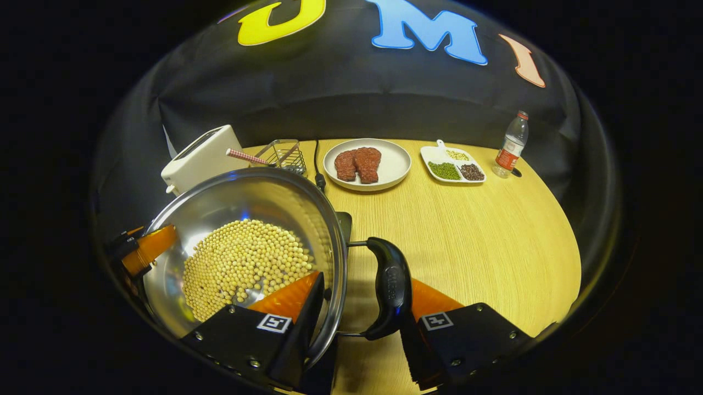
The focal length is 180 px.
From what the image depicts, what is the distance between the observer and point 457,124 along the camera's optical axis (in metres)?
0.431

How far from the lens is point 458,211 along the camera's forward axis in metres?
0.300

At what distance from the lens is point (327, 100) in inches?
16.43

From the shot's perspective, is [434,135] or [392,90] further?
[434,135]

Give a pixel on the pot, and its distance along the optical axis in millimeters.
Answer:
[247,195], 195 millimeters

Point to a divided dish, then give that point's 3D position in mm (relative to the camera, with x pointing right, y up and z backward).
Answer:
(453, 164), at (255, 108, -386)

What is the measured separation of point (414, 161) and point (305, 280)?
0.412 meters

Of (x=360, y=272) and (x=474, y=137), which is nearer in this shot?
(x=360, y=272)

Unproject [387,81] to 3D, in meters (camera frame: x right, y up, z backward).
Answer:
(0.093, 0.364, -0.359)

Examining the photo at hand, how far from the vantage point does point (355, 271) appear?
0.239m

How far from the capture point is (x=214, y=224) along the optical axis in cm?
19.0

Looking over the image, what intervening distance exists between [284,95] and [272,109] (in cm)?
7.0

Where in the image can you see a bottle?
(511, 145)

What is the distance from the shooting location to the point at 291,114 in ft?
1.489

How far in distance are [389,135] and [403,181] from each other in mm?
224

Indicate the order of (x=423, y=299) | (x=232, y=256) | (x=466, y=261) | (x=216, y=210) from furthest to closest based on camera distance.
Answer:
(x=466, y=261) > (x=216, y=210) > (x=232, y=256) > (x=423, y=299)

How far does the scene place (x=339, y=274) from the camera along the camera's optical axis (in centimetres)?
9.6

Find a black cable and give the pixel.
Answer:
[317,164]

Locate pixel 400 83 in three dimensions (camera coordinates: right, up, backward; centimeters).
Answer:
(12.9, 36.2, -35.8)

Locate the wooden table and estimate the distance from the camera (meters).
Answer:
(472, 247), 0.241 meters

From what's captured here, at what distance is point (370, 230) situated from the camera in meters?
0.295

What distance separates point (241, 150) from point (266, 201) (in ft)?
1.056
